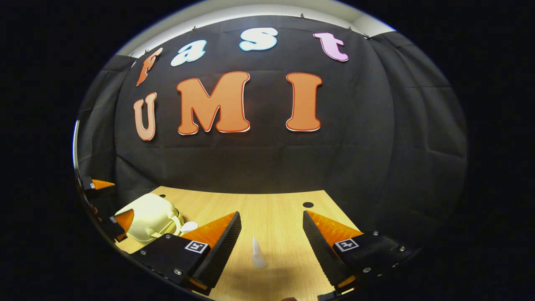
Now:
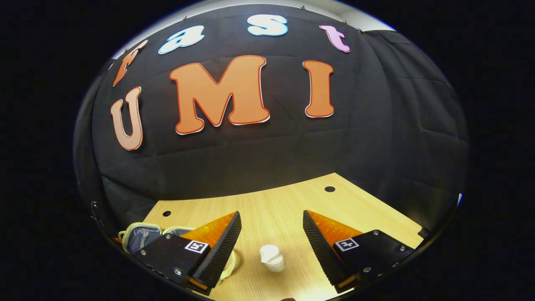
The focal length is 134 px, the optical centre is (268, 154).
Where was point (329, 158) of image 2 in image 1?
[316, 174]
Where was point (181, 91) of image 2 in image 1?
[183, 101]
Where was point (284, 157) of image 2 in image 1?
[265, 166]
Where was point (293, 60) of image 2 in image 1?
[277, 74]
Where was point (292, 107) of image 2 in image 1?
[273, 119]
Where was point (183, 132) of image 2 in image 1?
[183, 133]
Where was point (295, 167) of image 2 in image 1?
[276, 177]
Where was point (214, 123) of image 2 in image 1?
[205, 129]
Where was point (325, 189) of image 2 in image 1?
[303, 204]
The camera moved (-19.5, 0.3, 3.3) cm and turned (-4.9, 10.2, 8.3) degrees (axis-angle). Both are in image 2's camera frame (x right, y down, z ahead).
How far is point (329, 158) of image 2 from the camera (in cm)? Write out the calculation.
Same point in image 1: (316, 174)
Lens distortion: too large to triangulate
Estimated depth ≈ 67.9 cm
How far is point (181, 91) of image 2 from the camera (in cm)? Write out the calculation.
Same point in image 1: (183, 101)
Lens distortion: too large to triangulate
Estimated depth ≈ 34.7 cm
